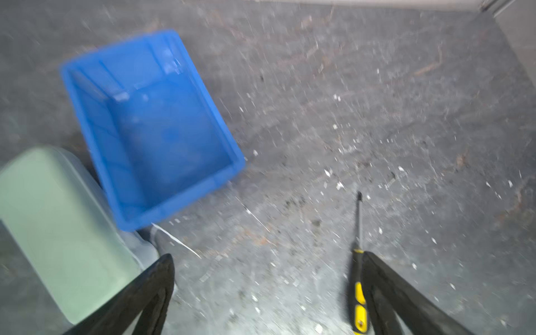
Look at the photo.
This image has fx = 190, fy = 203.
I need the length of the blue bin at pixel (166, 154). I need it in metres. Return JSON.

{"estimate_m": 0.204}

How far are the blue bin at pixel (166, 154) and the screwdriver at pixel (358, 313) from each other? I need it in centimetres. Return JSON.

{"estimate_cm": 29.8}

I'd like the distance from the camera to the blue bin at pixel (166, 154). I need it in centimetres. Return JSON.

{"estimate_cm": 25.4}

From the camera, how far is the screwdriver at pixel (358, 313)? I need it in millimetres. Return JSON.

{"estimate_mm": 213}

